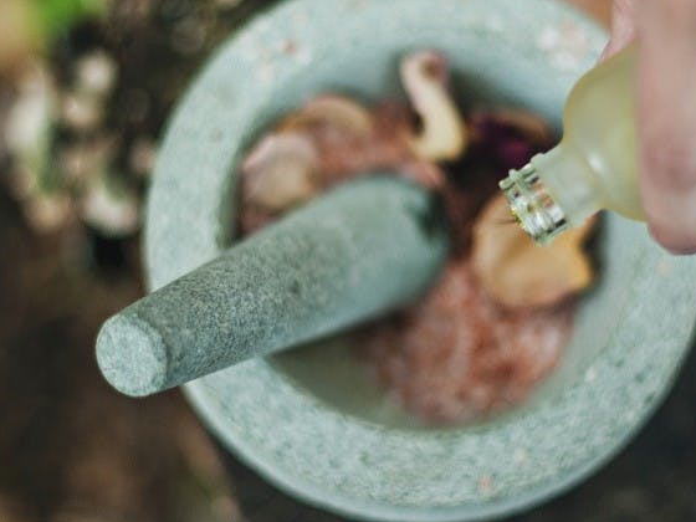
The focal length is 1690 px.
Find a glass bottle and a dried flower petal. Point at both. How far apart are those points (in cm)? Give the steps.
Glass bottle: pixel (607, 153), depth ~ 34.3 cm
Dried flower petal: pixel (526, 261), depth ~ 42.8 cm
Difference across the image ~ 2.7 cm
Depth difference = 42.8 - 34.3 = 8.5 cm
Straight-line distance = sqrt(difference across the image**2 + depth difference**2) = sqrt(2.7**2 + 8.5**2) = 8.9 cm
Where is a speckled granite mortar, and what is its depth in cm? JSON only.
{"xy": [325, 379], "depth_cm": 43.2}
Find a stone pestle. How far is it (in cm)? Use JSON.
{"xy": [282, 285], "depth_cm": 37.7}
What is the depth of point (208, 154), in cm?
42.0
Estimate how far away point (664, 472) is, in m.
0.486
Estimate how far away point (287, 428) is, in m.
0.401
